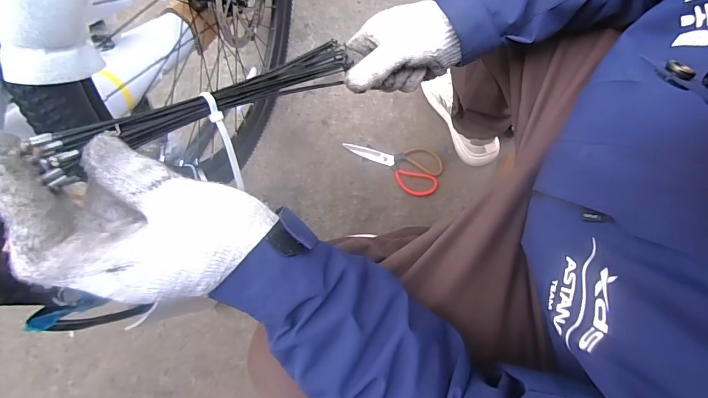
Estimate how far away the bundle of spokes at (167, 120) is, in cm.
29.4
